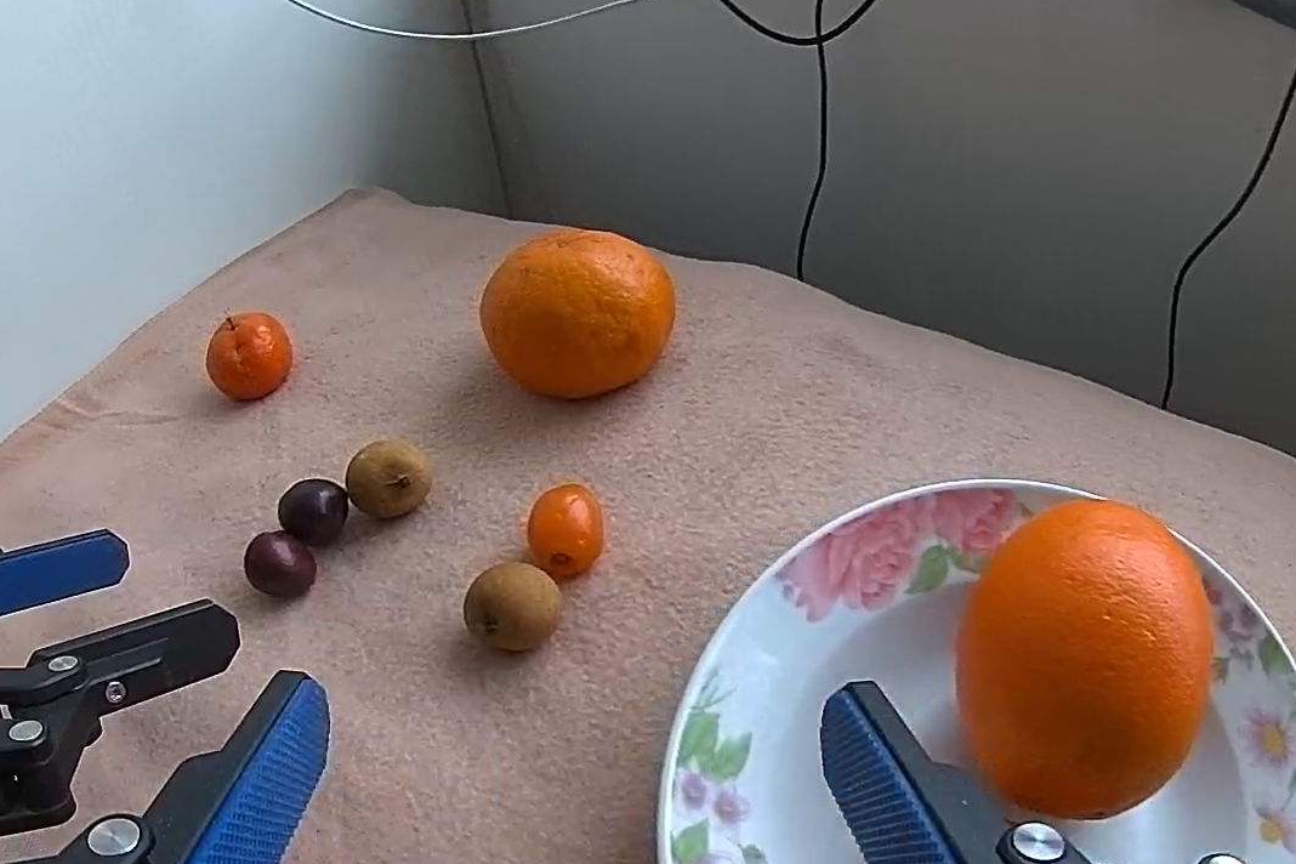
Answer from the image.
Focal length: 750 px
- Camera's view: is leftward or rightward the way to push the small orange oval fruit at [567, 518] so it ends up touching the dark plum at [311, 507]?
(A) rightward
(B) leftward
- (B) leftward
- Pulling a string tight with the small orange oval fruit at [567, 518] as the anchor and the dark plum at [311, 507] as the far end, which way does it stretch in the image, right or left?
(A) right
(B) left
- (B) left
